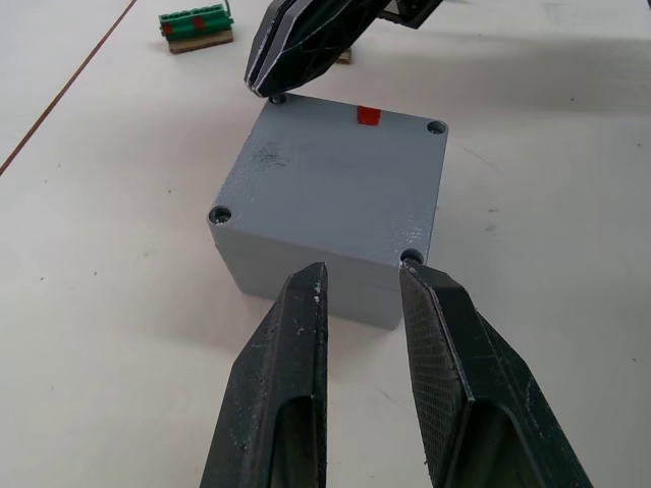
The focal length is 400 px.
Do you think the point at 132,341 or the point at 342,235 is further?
the point at 132,341

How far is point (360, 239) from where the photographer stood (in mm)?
130

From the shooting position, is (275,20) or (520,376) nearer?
(520,376)

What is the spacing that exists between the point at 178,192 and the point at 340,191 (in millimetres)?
110

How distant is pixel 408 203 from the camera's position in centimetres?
13.8

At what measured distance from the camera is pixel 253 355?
0.226 ft

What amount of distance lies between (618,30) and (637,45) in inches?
0.77

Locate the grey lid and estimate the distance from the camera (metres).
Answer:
[335,186], 0.142 metres

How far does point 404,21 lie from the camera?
0.588 feet

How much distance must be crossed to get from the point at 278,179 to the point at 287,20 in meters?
0.061

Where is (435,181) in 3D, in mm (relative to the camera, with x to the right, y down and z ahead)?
(39, -22, 144)

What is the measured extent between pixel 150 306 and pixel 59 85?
182 mm

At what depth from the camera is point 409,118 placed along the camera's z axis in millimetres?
160

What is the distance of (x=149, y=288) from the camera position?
0.184 metres

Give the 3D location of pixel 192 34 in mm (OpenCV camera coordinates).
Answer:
(-89, -139, 262)

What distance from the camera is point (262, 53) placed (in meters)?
0.156

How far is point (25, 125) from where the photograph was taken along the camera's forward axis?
240 millimetres

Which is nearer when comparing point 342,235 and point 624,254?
point 342,235

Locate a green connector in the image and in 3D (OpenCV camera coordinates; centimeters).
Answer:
(195,23), at (-8.5, -14.4, 25.9)
